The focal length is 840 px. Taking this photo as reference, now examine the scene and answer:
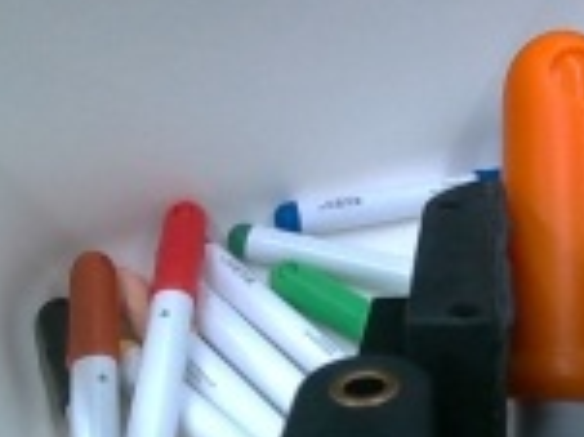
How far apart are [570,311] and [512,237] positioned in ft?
0.044

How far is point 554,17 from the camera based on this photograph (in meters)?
0.329

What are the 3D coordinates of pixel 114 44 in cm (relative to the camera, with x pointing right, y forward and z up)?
(-5.5, 29.0, 5.6)

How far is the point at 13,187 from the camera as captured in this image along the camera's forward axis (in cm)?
31.2

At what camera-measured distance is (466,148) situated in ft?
1.246

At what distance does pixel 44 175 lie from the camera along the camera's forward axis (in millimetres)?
318

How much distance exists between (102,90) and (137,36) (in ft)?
0.078

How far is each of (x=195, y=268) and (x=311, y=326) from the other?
0.048 meters

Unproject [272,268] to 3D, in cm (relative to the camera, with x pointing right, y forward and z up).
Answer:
(-0.6, 35.2, -2.0)

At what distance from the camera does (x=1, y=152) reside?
30.1cm

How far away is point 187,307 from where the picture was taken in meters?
0.314

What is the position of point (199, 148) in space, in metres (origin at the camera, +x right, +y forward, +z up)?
(-0.033, 0.334, 0.027)

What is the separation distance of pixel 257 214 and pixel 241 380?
8.0 centimetres

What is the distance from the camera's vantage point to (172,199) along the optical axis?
0.348 m

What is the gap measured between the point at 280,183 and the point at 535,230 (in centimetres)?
26.6

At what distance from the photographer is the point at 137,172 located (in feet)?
1.091

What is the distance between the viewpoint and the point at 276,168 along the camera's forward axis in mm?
354

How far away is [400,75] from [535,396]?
10.27 inches
